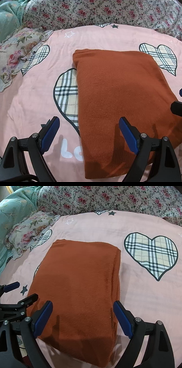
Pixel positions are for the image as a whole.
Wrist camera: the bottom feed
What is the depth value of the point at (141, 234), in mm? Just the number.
245
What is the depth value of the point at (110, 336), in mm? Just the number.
106
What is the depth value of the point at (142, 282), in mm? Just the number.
172
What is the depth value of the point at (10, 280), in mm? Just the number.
302
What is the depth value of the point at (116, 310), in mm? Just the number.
106
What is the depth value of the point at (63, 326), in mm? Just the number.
125
